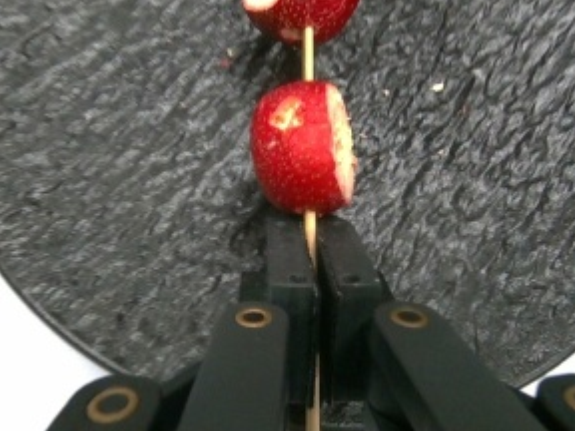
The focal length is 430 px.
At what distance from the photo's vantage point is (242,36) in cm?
13.5

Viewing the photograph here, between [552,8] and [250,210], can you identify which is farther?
[552,8]

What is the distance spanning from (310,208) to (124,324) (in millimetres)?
50

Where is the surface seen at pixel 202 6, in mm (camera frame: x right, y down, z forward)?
(-27, -65, 135)

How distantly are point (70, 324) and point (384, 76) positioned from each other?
0.11 meters

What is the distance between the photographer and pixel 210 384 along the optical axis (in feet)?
0.18

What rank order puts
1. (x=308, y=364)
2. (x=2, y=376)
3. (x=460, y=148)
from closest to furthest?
(x=308, y=364) < (x=2, y=376) < (x=460, y=148)

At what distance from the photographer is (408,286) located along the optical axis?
0.379ft

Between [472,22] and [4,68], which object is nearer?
[4,68]

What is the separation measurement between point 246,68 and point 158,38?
2.8 cm

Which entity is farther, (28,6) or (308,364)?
(28,6)

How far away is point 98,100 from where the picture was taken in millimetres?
119

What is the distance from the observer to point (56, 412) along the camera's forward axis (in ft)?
0.35

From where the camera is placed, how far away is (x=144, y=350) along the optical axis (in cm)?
9.5

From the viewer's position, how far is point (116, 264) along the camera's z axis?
0.338 ft

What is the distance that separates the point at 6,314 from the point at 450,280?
0.12m

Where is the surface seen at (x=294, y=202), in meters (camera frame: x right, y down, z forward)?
(0.001, -0.003, 0.093)

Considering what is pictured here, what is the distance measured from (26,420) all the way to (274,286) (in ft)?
0.27

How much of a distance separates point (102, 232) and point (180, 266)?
0.070 feet

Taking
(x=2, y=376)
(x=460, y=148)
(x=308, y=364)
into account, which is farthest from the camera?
(x=460, y=148)

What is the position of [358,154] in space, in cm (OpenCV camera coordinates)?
(2.1, -1.8, 12.9)

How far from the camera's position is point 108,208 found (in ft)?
0.36

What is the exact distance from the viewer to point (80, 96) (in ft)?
0.39
